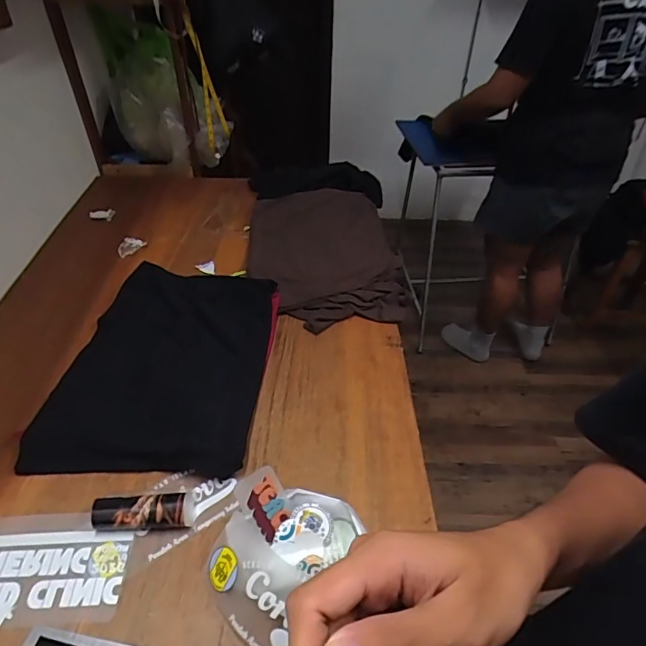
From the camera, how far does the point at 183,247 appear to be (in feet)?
4.028

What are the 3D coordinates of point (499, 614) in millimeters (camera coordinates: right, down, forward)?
(75, 124, 203)

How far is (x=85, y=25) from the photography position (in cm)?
130.9

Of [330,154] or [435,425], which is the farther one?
[330,154]

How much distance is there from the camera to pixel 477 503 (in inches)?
62.47

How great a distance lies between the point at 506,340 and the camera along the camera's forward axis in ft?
6.965

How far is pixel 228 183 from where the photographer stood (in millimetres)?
1492

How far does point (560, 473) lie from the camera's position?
1.695 meters

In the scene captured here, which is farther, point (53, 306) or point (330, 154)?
point (330, 154)

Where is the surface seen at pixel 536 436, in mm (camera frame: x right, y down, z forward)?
(813, 433, 1818)

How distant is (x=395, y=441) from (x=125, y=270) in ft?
2.535

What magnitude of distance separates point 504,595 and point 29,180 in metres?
1.740

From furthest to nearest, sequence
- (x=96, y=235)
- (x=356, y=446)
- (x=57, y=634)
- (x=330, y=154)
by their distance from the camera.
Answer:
1. (x=330, y=154)
2. (x=96, y=235)
3. (x=356, y=446)
4. (x=57, y=634)

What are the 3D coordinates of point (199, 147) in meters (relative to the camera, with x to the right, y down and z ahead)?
(-0.388, -0.551, 1.498)

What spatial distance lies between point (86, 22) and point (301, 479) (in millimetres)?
1341

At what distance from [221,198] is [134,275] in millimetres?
529

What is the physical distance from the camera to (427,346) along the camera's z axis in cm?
217.4

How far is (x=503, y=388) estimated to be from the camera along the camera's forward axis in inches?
78.78

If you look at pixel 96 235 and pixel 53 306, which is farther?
pixel 96 235

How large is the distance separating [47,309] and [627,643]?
1131mm

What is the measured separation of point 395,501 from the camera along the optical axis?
0.754 m

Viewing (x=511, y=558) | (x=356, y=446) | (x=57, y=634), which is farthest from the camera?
(x=356, y=446)

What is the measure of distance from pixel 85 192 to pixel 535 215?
145.8cm
